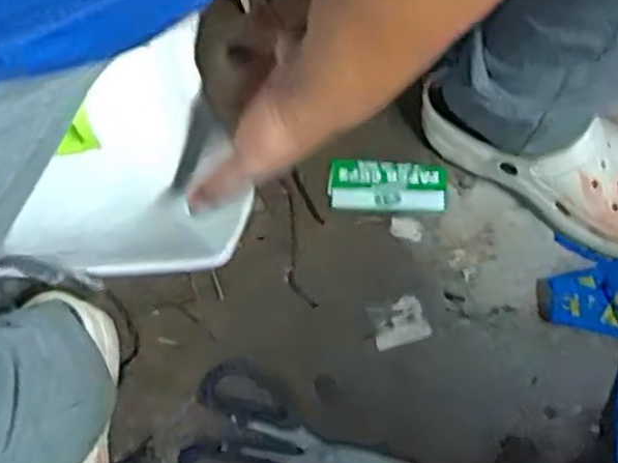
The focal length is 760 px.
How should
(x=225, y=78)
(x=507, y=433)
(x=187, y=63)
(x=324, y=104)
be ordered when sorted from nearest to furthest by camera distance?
(x=324, y=104) < (x=187, y=63) < (x=225, y=78) < (x=507, y=433)

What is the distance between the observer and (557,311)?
61.8cm

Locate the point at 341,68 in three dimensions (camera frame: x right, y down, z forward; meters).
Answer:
(0.015, -0.073, 0.340)

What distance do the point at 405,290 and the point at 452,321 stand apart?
47 mm

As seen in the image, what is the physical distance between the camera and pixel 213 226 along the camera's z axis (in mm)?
602

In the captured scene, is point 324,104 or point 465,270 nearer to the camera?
point 324,104

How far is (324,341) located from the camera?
0.632 meters

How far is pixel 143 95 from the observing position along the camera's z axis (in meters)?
0.479

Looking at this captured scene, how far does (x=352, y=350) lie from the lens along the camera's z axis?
0.629 meters

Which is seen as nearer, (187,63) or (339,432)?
(187,63)

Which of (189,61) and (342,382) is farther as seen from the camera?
(342,382)

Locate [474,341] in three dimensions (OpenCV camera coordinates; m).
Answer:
(0.137, 0.091, 0.625)

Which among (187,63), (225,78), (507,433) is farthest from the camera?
(507,433)

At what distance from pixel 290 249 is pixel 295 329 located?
0.223 ft

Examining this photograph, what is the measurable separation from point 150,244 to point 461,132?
0.263 m

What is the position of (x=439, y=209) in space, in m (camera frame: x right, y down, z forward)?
(0.113, -0.019, 0.653)

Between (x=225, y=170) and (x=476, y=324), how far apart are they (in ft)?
0.933

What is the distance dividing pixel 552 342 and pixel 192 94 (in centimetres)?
35.6

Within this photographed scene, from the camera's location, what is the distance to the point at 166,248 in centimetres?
60.1

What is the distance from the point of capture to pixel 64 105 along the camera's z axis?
335 millimetres

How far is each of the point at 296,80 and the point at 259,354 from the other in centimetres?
30.3

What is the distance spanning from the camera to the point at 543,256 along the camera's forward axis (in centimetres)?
64.2

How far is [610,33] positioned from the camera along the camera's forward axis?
43.6 cm
